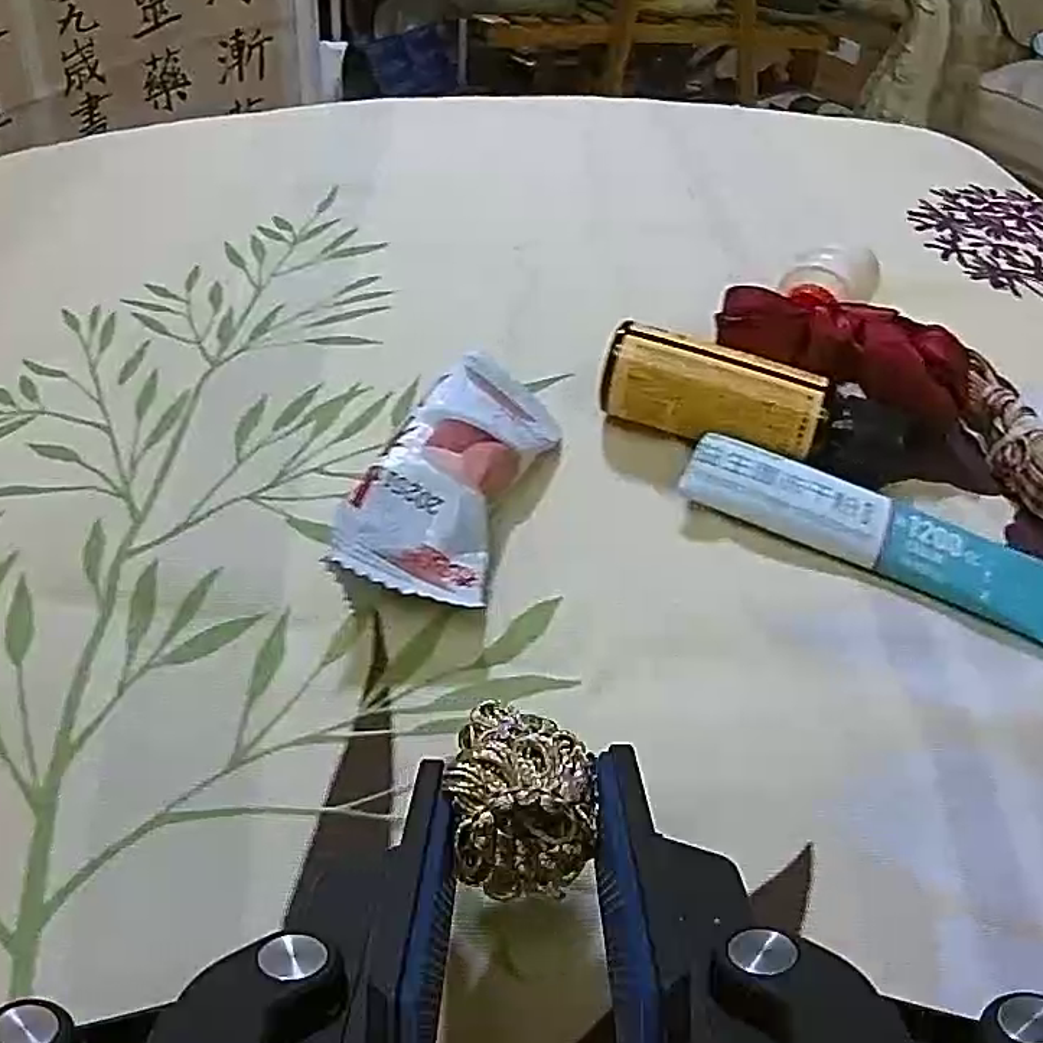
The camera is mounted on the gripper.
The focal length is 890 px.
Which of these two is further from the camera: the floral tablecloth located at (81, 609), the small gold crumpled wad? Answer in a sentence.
Of the floral tablecloth and the small gold crumpled wad, the one sitting further away is the floral tablecloth.
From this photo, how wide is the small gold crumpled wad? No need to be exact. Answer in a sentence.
To grasp the small gold crumpled wad, the gripper must open about 2 cm.
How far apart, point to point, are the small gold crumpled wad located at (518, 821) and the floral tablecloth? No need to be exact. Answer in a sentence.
The direct distance between the small gold crumpled wad and the floral tablecloth works out to 11 cm.
